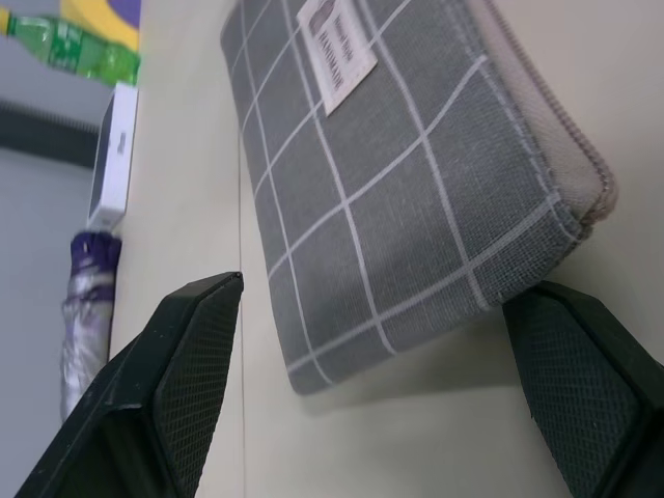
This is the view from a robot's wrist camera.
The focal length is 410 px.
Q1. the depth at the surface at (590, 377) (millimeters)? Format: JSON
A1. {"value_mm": 67}

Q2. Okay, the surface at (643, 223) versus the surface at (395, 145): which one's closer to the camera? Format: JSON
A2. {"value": "surface at (643, 223)"}

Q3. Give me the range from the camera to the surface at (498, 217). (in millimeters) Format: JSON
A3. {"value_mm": 80}

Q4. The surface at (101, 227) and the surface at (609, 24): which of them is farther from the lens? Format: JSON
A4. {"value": "surface at (101, 227)"}

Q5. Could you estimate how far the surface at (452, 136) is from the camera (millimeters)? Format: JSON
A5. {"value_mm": 93}

